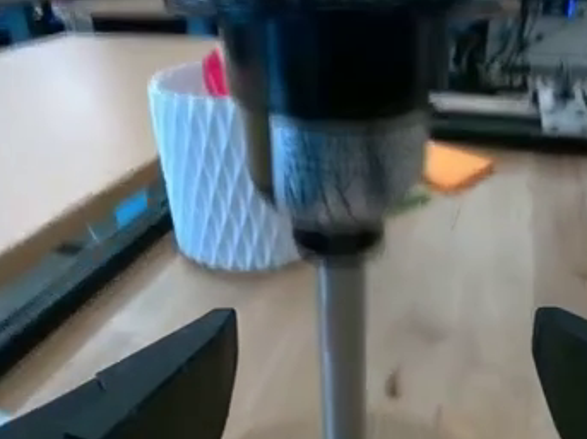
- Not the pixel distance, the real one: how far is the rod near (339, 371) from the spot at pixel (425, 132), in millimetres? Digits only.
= 60
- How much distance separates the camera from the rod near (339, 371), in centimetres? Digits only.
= 12.7
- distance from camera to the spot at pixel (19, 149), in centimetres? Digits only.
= 69.6
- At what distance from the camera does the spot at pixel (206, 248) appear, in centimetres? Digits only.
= 38.0
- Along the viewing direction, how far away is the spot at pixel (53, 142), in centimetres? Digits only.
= 71.1
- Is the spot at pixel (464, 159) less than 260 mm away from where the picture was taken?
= No.
